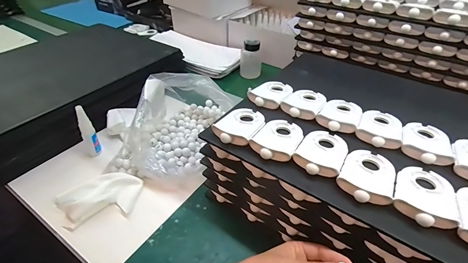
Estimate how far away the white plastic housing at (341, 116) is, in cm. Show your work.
Edges: (315, 116), (361, 116)
Physical size ≈ 7.0 cm
Apparent size = 361 - 315 = 46 px
Focal length ≈ 270 px
Depth = focal length · physical size / apparent size = 270 · 7.0 / 46 = 41.1 cm
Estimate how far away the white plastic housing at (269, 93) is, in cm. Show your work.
Edges: (248, 89), (285, 97)
Physical size ≈ 6.6 cm
Apparent size = √((285 - 248)² + (97 - 89)²) = 38 px
Depth = focal length · physical size / apparent size = 270 · 6.6 / 38 = 46.9 cm
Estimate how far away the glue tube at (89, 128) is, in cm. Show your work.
Edges: (77, 105), (96, 156)
Physical size ≈ 10.4 cm
Apparent size = √((96 - 77)² + (156 - 105)²) = 54 px
Depth = focal length · physical size / apparent size = 270 · 10.4 / 54 = 52.0 cm
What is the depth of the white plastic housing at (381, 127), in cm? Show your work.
Edges: (355, 131), (402, 131)
Physical size ≈ 6.9 cm
Apparent size = 402 - 355 = 47 px
Depth = focal length · physical size / apparent size = 270 · 6.9 / 47 = 39.6 cm
